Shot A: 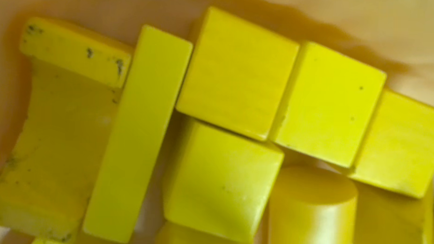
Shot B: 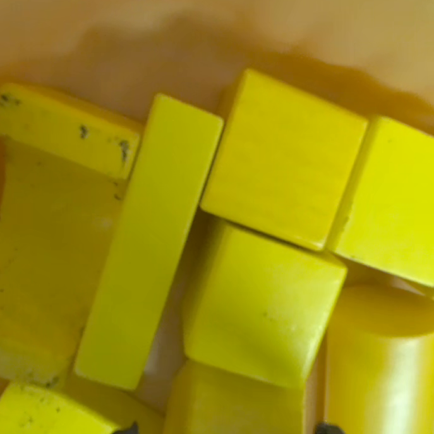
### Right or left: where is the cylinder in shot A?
right

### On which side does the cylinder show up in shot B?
right

